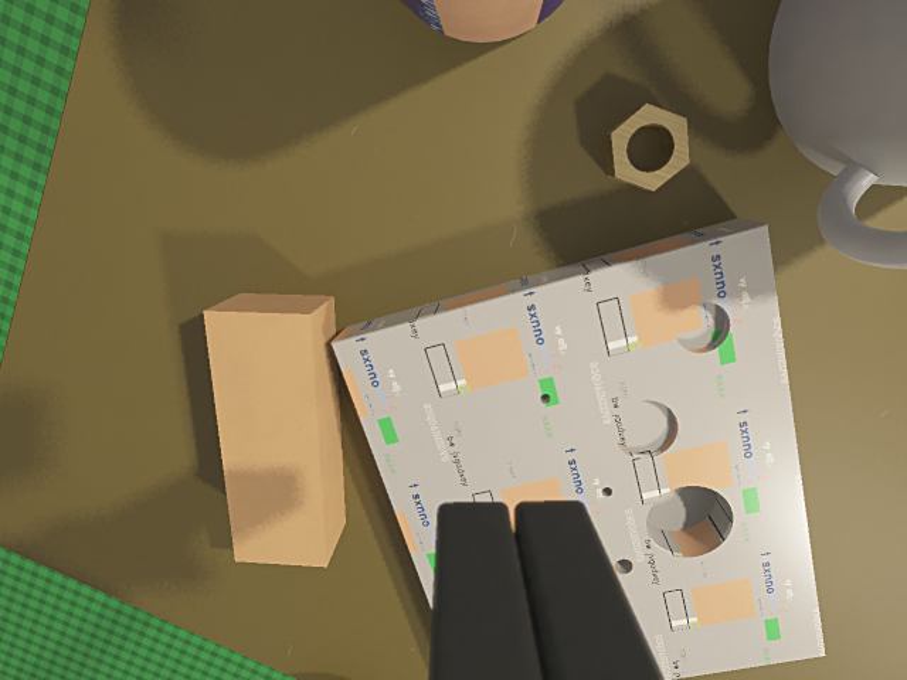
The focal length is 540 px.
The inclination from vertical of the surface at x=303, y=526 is 90°.
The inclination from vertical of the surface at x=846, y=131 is 1°.
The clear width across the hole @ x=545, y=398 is 0.4 centimetres.
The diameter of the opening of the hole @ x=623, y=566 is 0.8 centimetres.
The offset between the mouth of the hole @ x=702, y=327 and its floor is 0.5 centimetres.
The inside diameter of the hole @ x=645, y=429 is 2.5 centimetres.
